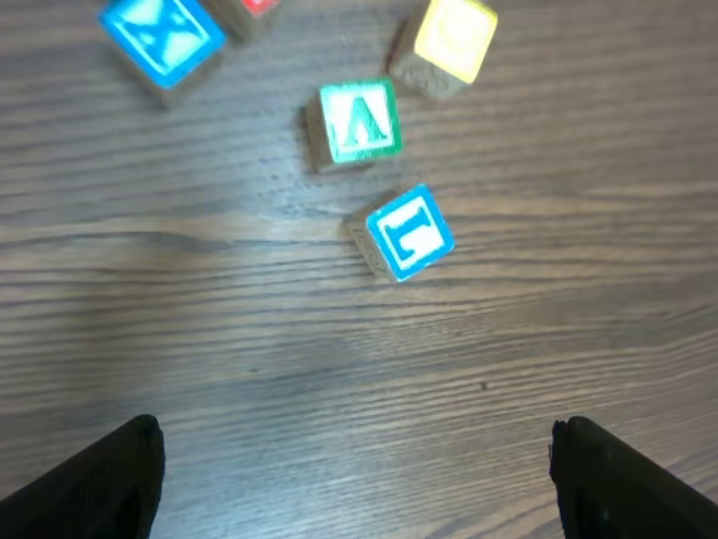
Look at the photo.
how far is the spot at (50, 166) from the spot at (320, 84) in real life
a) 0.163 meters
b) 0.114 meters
b) 0.114 meters
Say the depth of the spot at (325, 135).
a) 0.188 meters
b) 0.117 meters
a) 0.188 meters
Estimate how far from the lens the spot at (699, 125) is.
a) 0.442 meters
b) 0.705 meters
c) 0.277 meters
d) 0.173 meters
c) 0.277 meters
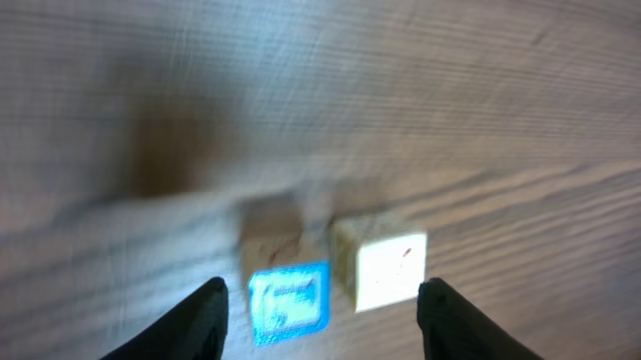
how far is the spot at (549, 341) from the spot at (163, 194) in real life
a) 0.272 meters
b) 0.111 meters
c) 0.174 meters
a) 0.272 meters
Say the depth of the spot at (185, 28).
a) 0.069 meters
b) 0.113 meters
b) 0.113 meters
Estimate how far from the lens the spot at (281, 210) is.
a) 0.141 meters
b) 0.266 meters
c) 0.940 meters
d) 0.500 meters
a) 0.141 meters
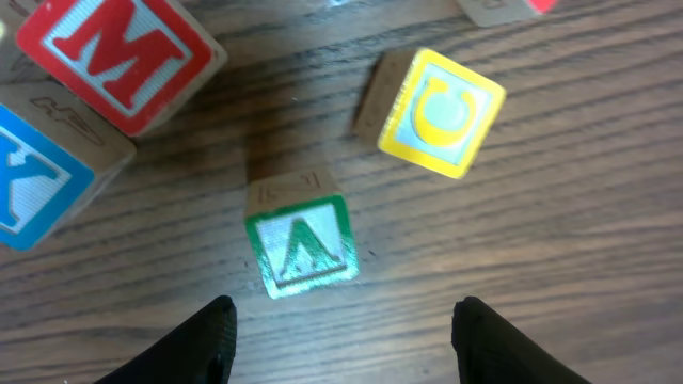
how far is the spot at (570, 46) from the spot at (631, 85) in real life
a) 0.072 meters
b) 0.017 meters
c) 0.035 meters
c) 0.035 meters
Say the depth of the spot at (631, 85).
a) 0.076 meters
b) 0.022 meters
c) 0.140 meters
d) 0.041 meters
c) 0.140 meters
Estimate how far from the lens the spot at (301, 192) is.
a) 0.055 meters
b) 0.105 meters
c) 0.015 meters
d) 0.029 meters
b) 0.105 meters
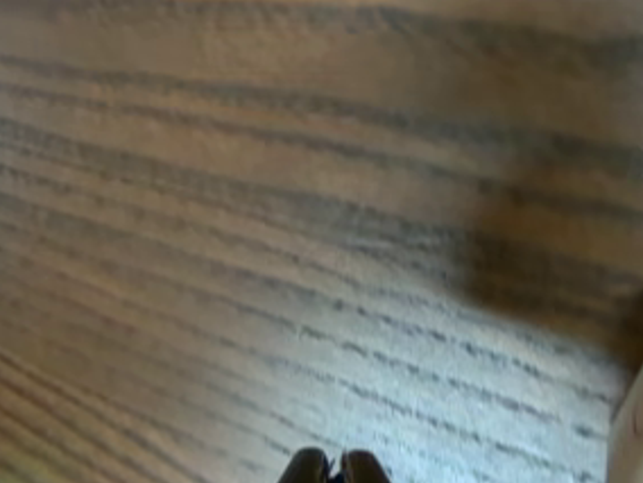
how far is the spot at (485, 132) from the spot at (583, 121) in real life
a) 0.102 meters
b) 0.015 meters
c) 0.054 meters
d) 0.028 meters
b) 0.015 meters
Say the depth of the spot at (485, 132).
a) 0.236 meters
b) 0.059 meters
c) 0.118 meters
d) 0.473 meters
c) 0.118 meters
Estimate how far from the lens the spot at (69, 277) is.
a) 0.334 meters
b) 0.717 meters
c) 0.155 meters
c) 0.155 meters
